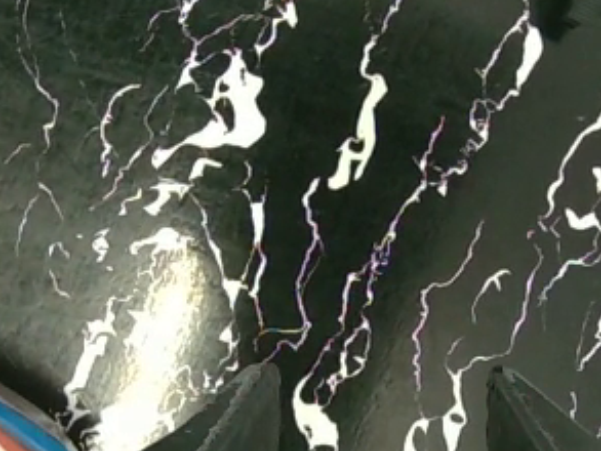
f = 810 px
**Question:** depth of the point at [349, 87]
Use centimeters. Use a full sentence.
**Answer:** From the lens, the point at [349, 87] is about 34.8 centimeters away.

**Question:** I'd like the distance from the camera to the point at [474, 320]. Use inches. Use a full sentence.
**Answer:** The point at [474, 320] appears at a camera distance of 14.0 inches.

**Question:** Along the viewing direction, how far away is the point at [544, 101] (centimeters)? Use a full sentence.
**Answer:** The camera sees the point at [544, 101] at a depth of 35.4 centimeters.

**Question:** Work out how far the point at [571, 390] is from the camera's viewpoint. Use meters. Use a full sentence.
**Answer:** The range from the camera to the point at [571, 390] is 0.360 meters.

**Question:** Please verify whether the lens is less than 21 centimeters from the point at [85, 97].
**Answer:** no

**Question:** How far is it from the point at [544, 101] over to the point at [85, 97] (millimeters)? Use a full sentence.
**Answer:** distance from the point at [544, 101] to the point at [85, 97] is roughly 196 millimeters

